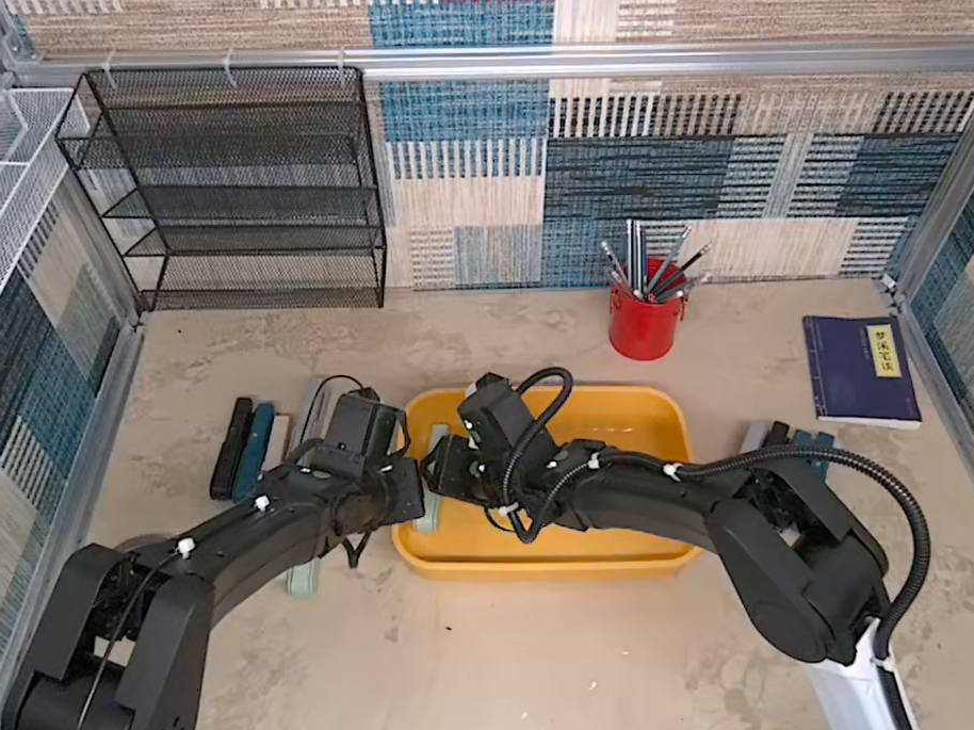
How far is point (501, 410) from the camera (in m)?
0.78
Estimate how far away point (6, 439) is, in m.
0.96
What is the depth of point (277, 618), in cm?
91.7
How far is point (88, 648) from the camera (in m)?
0.51
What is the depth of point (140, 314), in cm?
124.0
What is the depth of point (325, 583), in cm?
94.2
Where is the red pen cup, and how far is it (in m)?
(640, 328), 1.115 m
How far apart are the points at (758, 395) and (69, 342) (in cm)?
94.5
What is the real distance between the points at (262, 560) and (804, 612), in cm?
37.8
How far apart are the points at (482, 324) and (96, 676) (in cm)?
81.5
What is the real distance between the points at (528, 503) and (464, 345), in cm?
45.4
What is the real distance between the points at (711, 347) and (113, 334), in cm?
90.5
